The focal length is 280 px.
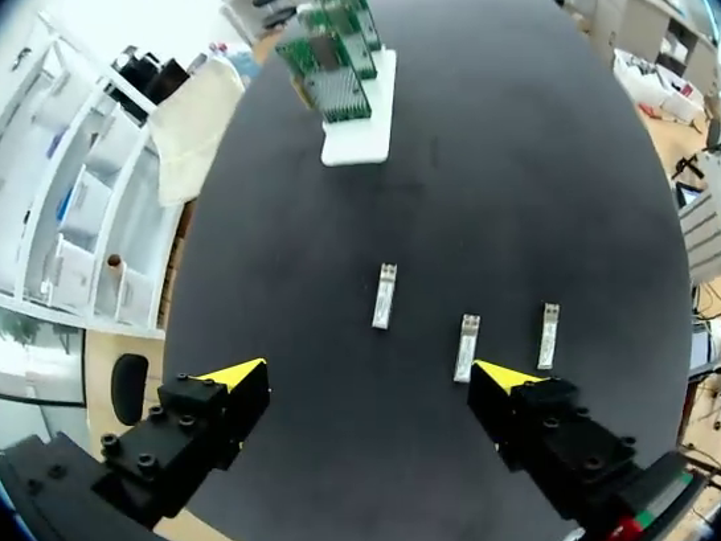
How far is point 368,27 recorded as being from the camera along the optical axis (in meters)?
0.27

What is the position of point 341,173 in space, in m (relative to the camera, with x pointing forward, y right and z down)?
(0.303, -0.021, -0.109)

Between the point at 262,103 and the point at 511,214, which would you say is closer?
the point at 511,214

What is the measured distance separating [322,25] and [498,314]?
0.972 ft

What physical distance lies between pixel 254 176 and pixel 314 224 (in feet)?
0.43

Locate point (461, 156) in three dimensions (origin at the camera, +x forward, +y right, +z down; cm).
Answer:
(26.7, 10.7, -12.2)

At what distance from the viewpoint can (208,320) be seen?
305mm

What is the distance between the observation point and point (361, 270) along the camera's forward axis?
0.871ft

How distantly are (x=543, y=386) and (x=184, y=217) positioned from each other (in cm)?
184.1

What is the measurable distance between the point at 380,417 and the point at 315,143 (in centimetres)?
32.1

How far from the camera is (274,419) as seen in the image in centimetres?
25.0

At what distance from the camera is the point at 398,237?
26.4cm

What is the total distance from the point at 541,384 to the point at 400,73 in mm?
412

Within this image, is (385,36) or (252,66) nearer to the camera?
(385,36)

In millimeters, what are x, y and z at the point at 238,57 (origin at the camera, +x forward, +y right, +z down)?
(1378, -864, -1472)

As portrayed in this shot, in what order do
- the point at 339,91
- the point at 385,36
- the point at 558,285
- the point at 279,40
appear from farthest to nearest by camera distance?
the point at 279,40 → the point at 385,36 → the point at 339,91 → the point at 558,285

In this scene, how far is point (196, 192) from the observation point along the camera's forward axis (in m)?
0.99

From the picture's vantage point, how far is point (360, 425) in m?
0.23

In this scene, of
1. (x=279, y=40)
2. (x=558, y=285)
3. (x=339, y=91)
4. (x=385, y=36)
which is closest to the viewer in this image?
(x=558, y=285)

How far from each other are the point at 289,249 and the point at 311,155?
12.5 centimetres

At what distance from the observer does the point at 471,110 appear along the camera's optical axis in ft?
0.91

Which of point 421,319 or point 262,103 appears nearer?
point 421,319

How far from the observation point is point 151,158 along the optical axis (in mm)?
1423
